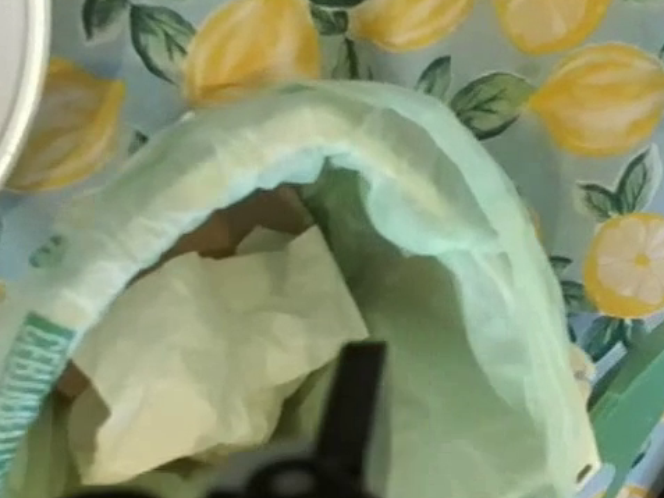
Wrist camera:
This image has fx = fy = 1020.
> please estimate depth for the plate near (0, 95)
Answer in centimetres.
49.9 centimetres
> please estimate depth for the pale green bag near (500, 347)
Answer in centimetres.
39.4 centimetres
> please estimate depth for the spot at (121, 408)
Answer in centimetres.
44.2 centimetres
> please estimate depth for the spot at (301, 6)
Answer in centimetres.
55.7 centimetres
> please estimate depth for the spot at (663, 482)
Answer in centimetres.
70.6 centimetres
